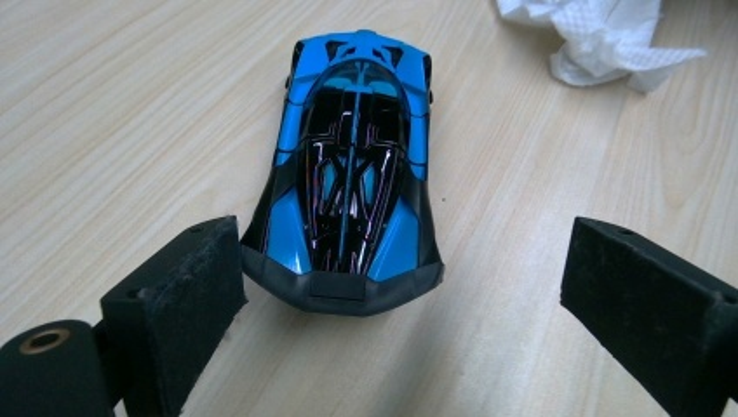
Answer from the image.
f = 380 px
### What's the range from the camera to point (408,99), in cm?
It's 16.6 centimeters away.

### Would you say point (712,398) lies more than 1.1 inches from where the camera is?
yes

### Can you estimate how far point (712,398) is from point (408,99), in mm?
139 millimeters or so.

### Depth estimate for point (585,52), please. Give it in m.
It's about 0.198 meters away.

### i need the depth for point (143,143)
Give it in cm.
Roughly 17.8 centimeters from the viewpoint.

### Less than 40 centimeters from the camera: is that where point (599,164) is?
yes

